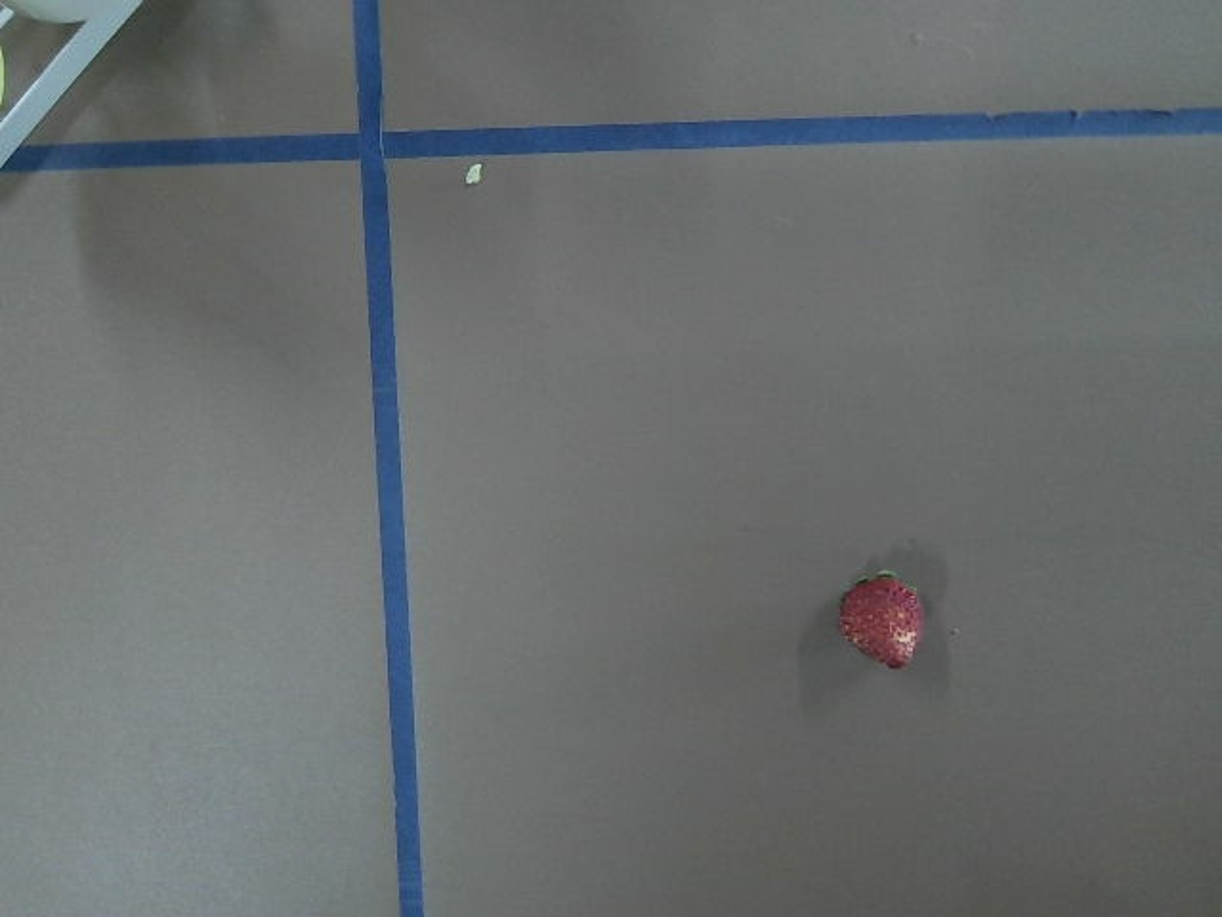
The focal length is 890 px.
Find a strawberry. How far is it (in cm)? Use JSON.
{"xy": [881, 610], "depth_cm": 32.7}
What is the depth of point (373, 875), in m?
0.371
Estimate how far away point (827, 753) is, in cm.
36.1
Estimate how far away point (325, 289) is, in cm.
34.4
